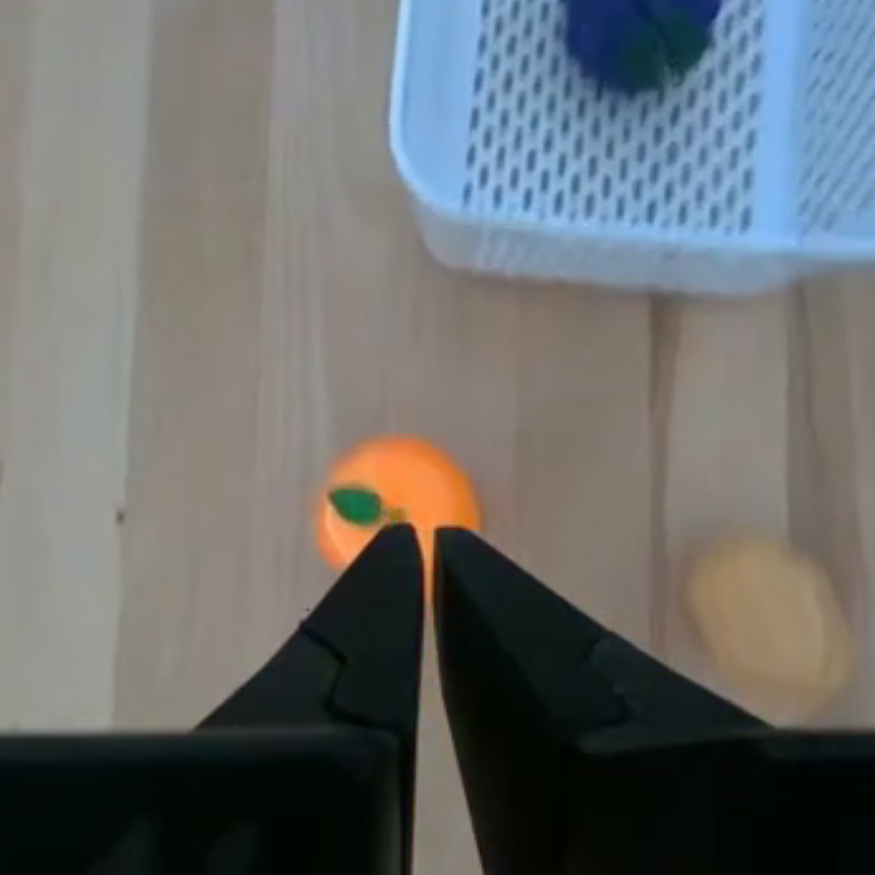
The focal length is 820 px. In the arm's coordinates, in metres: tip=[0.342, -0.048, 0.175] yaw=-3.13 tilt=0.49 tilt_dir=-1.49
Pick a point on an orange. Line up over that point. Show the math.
Orange: pixel (396, 483)
Going straight down, the gripper lands at: (407, 553)
Error right in the picture ≈ -0.004 m
Error up in the picture ≈ 0.022 m
Picture right, in the arm's axes = (cos(yaw), sin(yaw)) = (cos(-3.13), sin(-3.13)) = (-1.000, -0.012)
Picture up, in the arm's axes = (-sin(yaw), cos(yaw)) = (0.012, -1.000)
Move = error right * picture right + error up * picture up = -0.004 * (-1.000, -0.012) + 0.022 * (0.012, -1.000) = (0.004, -0.022) m
Target = tip + move = (0.342, -0.048) + (0.004, -0.022) = (0.346, -0.070) m
Length of the move = sqrt(0.004^2 + (-0.022)^2) = 0.022 m
Already lined up (within 0.02 m)? 0.022 >= 0.02, so no
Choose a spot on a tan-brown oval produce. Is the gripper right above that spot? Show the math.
Tan-brown oval produce: pixel (764, 607)
Going straight down, the gripper lands at: (407, 553)
Error right in the picture ≈ 0.111 m
Error up in the picture ≈ -0.016 m
Picture right, in the arm's axes = (cos(yaw), sin(yaw)) = (cos(-3.13), sin(-3.13)) = (-1.000, -0.012)
Picture up, in the arm's axes = (-sin(yaw), cos(yaw)) = (0.012, -1.000)
Move = error right * picture right + error up * picture up = 0.111 * (-1.000, -0.012) + (-0.016) * (0.012, -1.000) = (-0.111, 0.015) m
Target = tip + move = (0.342, -0.048) + (-0.111, 0.015) = (0.231, -0.033) m
Length of the move = sqrt((-0.111)^2 + 0.015^2) = 0.112 m
Lined up (within 0.02 m)? 0.112 >= 0.02, so no
